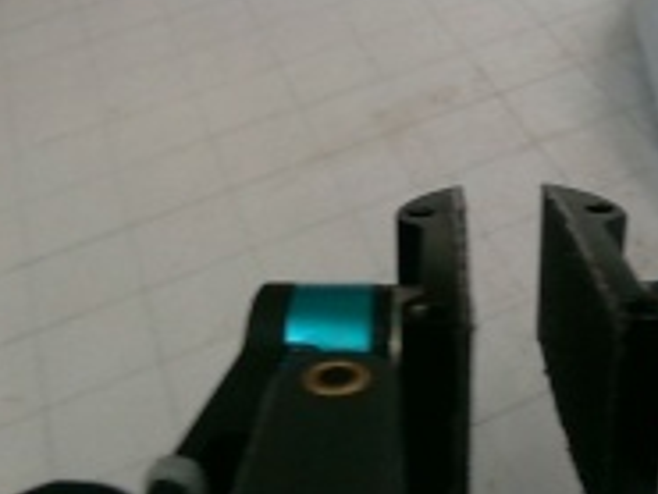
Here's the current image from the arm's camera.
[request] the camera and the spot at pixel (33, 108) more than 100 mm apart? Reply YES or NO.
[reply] YES.
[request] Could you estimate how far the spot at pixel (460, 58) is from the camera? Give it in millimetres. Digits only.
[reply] 204
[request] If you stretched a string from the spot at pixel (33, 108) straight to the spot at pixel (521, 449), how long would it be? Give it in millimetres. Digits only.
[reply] 162
